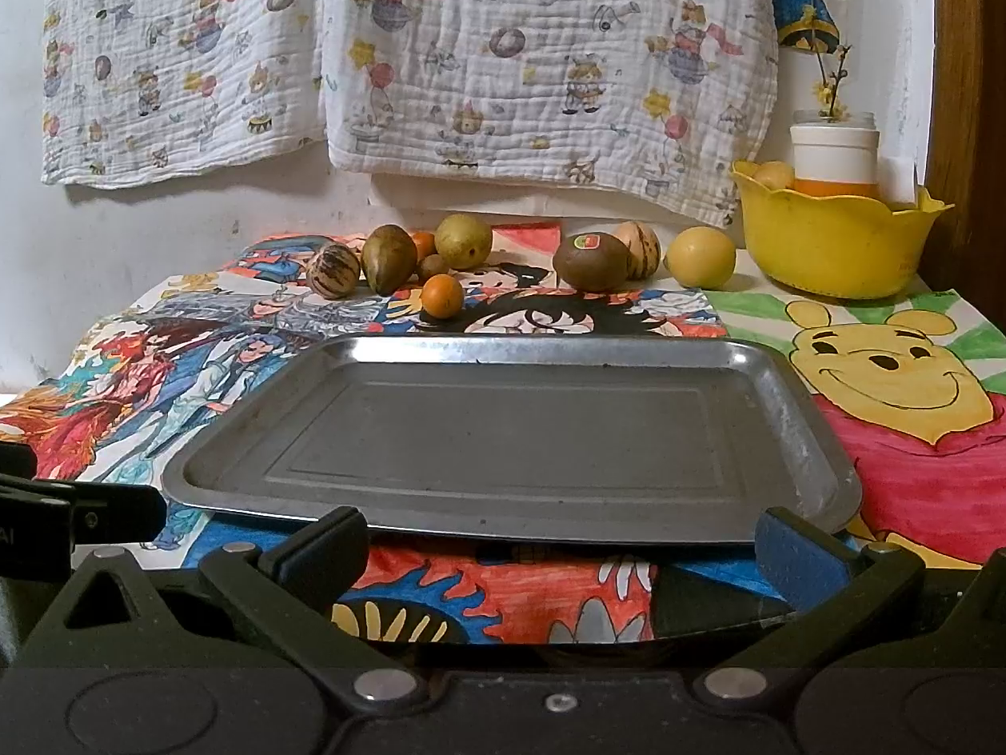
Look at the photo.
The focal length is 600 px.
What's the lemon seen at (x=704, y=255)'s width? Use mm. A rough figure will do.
My estimate is 60 mm.

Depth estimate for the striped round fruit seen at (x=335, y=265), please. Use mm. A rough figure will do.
Looks like 473 mm.

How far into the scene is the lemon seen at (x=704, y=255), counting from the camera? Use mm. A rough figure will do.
Looks like 496 mm.

